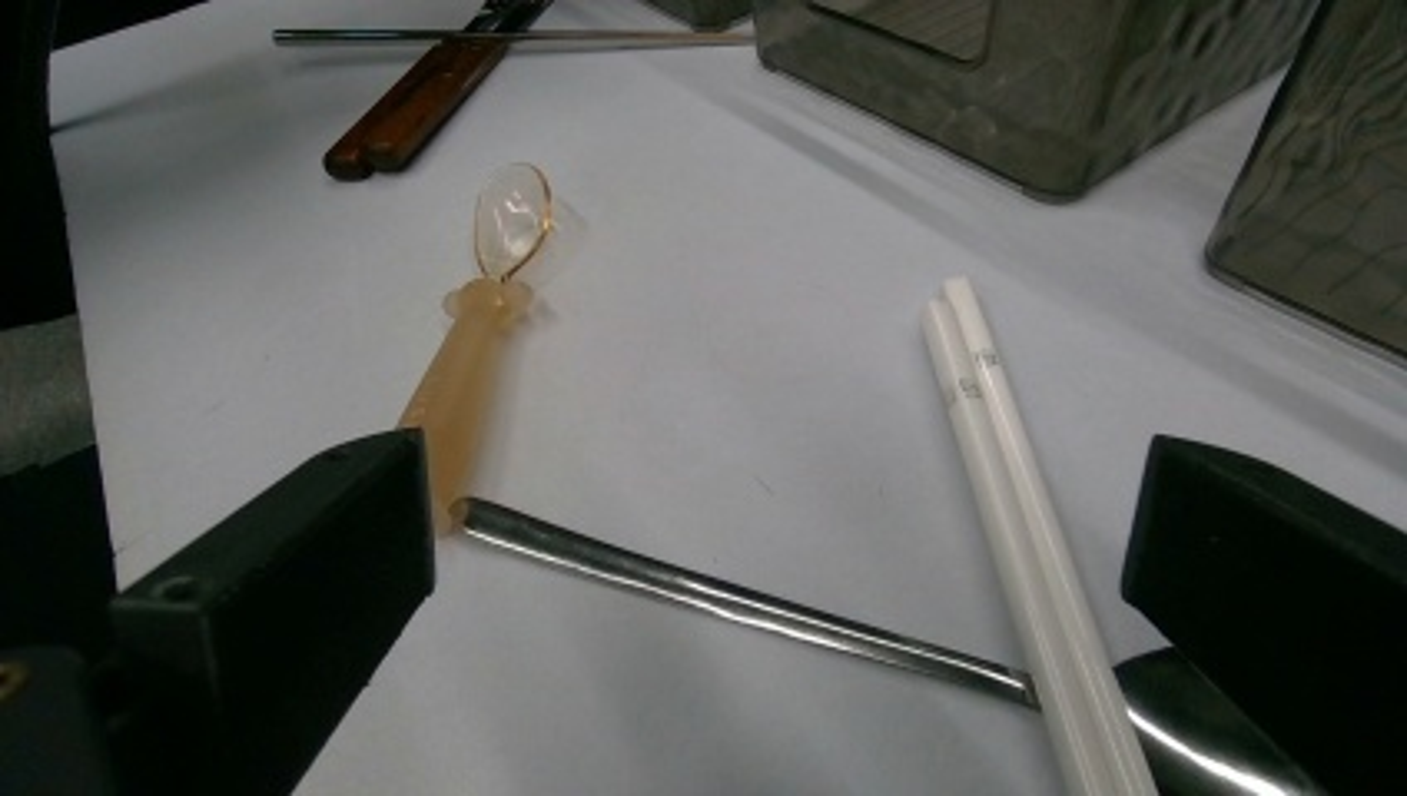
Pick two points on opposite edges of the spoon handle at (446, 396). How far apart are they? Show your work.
Actual size ≈ 1.7 cm
Endpoints: (418, 387), (484, 409)
Size in pixels = √((484 − 418)² + (409 − 387)²) = 70 px
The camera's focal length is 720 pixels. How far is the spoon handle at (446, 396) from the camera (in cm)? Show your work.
Distance from the camera = focal length × actual size / size in pixels = 720 × 1.7 / 70 = 17.5 cm
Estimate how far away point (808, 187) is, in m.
0.235
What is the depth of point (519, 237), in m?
0.233
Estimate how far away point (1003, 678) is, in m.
0.128
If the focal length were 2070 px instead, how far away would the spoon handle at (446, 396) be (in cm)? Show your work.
Distance from the camera = focal length × actual size / size in pixels = 2070 × 1.7 / 70 = 50.3 cm
